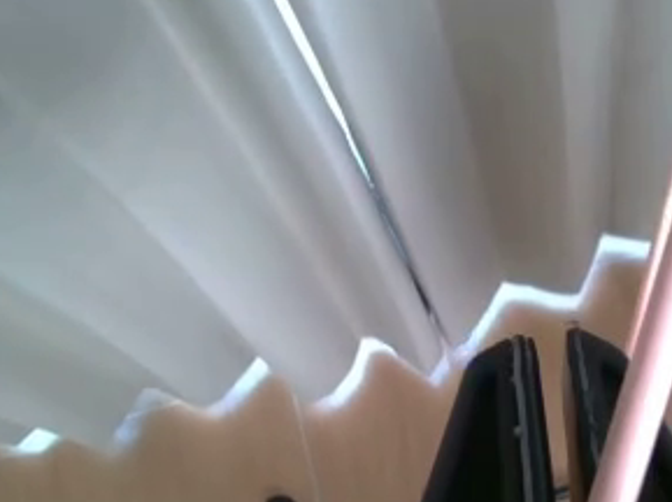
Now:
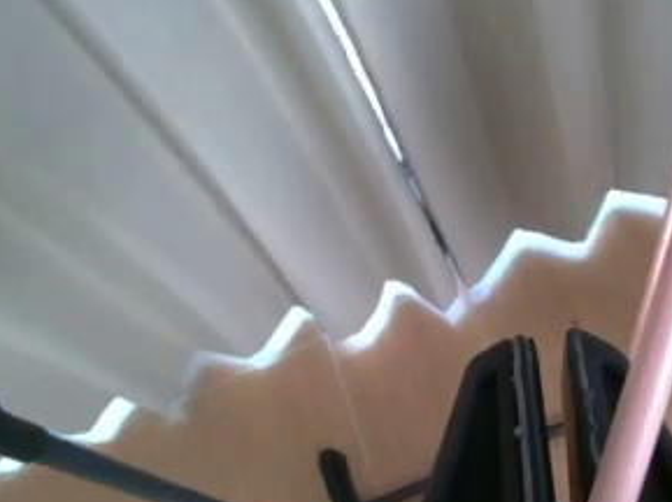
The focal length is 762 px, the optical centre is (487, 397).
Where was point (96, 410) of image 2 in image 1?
[27, 427]
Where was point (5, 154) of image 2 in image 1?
out of view
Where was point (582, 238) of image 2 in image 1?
[574, 290]
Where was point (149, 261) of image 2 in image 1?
[88, 301]
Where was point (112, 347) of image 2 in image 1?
[46, 373]
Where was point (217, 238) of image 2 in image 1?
[169, 279]
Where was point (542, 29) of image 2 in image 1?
[558, 98]
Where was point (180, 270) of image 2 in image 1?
[124, 309]
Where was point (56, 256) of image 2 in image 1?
out of view
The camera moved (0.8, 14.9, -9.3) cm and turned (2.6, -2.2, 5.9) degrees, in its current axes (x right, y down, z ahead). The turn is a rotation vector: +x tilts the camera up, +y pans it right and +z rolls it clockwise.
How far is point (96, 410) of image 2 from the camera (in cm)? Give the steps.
In image 1: (27, 427)
Lens distortion: small
Without the rotation = (27, 427) rotated by (-2.6, 2.2, -5.9) degrees = (71, 505)
Disparity in y = 505 - 410 = 95 px
Pixels from centre = 505 - 397 = 108 px
Depth = (focal length × move down - pixels from centre × move ahead) / disparity = (762 × 14.9 - 108 × (-9.3)) / 95 = (11353.8 - (-1004.4)) / 95 = 12358.2 / 95 = 130.1 cm
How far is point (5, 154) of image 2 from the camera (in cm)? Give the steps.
In image 1: out of view, so can't triangulate
Depth ≈ 74.6 cm
